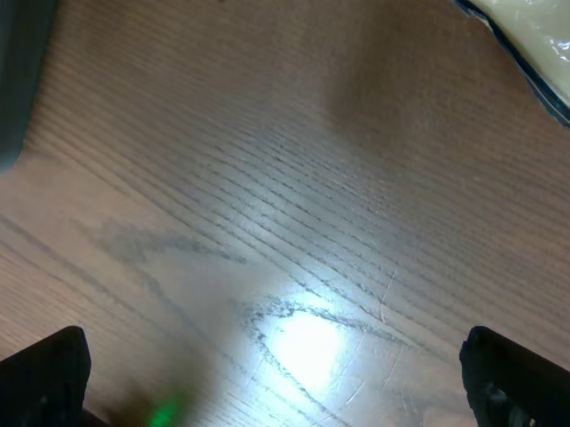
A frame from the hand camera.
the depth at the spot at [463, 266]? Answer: 20.6 cm from the camera.
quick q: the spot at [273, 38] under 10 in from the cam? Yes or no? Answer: Yes
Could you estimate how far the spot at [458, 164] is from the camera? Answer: Approximately 19.2 cm.
